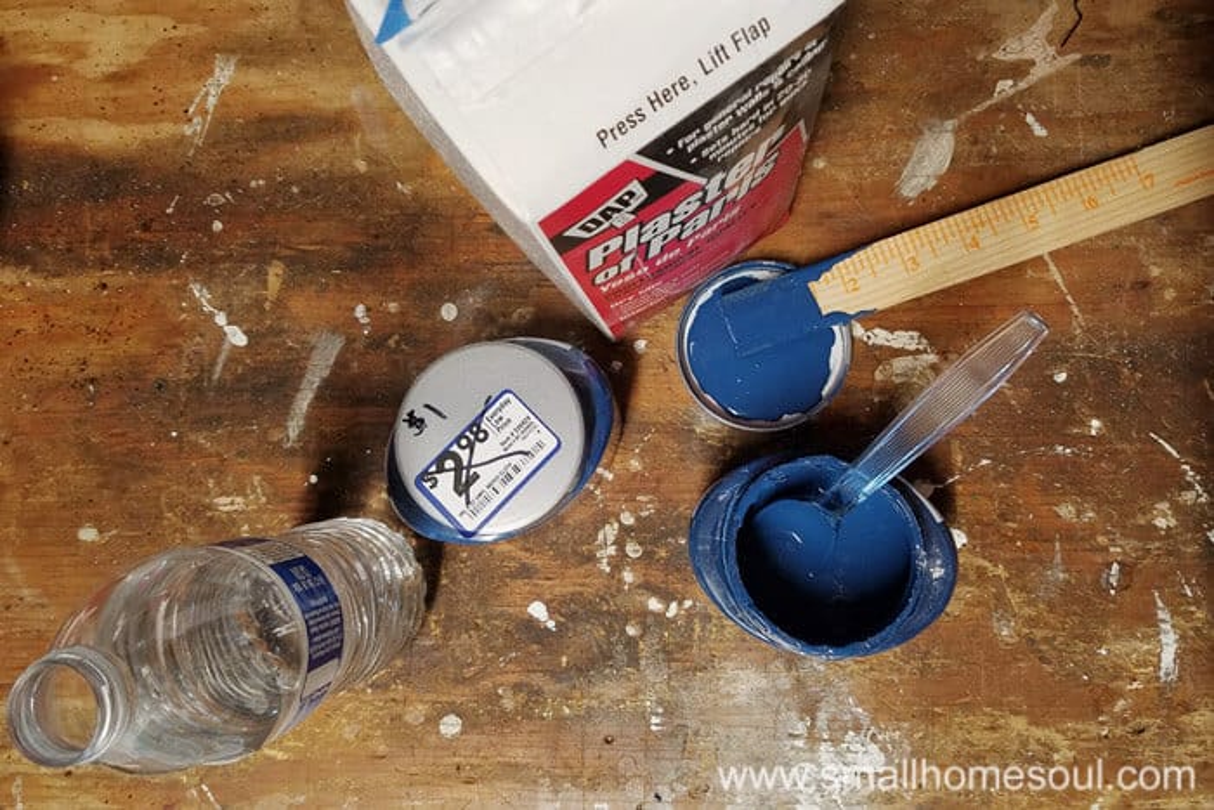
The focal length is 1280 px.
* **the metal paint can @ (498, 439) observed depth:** 487 millimetres.
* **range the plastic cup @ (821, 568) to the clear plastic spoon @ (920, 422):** 69 millimetres.
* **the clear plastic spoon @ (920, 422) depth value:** 483 millimetres.
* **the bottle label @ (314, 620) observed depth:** 441 millimetres.
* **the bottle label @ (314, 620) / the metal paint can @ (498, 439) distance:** 96 millimetres.
